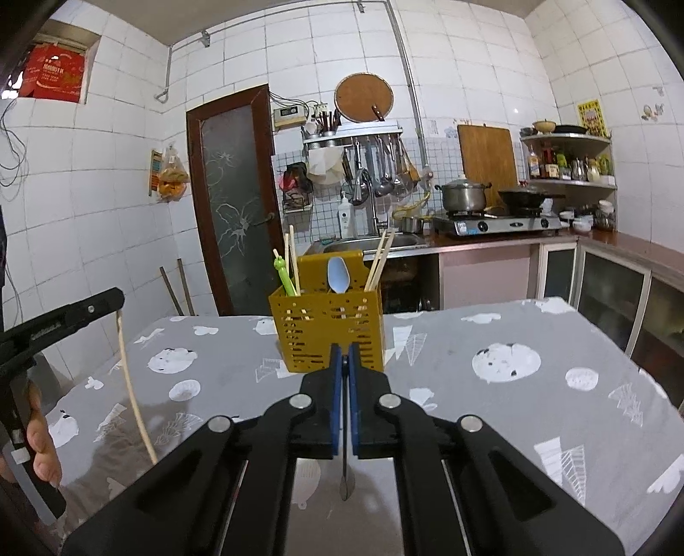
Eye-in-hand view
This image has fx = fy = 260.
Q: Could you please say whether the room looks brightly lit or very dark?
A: Brightly lit
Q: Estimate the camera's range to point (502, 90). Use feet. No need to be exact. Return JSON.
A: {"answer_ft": 4}
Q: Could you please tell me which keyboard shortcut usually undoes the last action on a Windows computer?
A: Ctrl+Z
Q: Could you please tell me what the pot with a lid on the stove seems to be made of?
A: Shiny metal
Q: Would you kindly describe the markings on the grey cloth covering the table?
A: White clouds and tree-like drawings
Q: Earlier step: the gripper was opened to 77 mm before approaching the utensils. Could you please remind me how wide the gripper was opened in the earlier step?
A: The gripper was opened to 77 mm.
